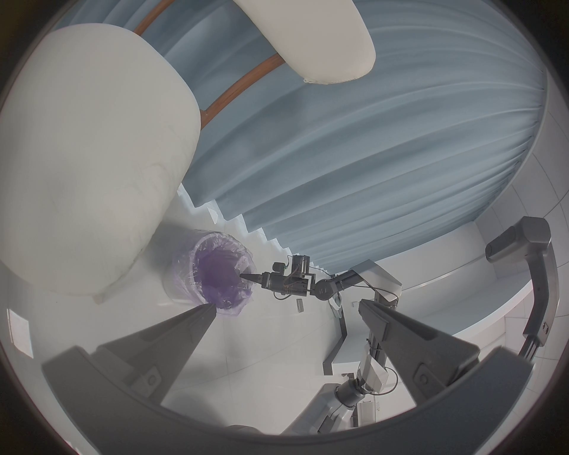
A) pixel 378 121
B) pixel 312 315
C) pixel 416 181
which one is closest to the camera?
pixel 378 121

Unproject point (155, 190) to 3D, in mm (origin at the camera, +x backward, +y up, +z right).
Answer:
(-118, 36, -124)

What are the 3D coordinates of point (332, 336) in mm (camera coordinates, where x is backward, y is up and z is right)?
(-1659, -1395, 615)

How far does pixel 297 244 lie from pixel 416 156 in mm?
1023

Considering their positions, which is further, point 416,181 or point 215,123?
point 416,181

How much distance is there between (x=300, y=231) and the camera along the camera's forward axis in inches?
44.76

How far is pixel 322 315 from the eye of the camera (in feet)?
5.234

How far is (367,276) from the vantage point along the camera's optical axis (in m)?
0.393

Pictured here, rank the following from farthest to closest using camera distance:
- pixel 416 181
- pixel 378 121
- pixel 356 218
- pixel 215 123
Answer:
pixel 356 218 → pixel 416 181 → pixel 378 121 → pixel 215 123

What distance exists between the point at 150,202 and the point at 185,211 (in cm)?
58.8

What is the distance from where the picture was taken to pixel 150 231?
11.4 centimetres

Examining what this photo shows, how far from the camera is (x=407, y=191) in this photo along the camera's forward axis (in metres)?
0.776

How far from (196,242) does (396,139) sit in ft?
2.460

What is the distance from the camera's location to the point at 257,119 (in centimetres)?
42.9

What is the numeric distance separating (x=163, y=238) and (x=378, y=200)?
1087mm

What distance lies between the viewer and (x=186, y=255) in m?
0.324

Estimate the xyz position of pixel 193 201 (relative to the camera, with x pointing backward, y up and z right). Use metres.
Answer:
(-0.609, 0.116, -0.402)

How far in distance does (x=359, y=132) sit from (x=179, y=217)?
0.790m

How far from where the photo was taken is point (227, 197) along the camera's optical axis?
0.721 meters

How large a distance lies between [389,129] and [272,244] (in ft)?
3.387

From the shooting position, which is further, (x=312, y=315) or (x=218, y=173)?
(x=312, y=315)

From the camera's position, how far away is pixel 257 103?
0.374 meters

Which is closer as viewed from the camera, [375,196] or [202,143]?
[202,143]
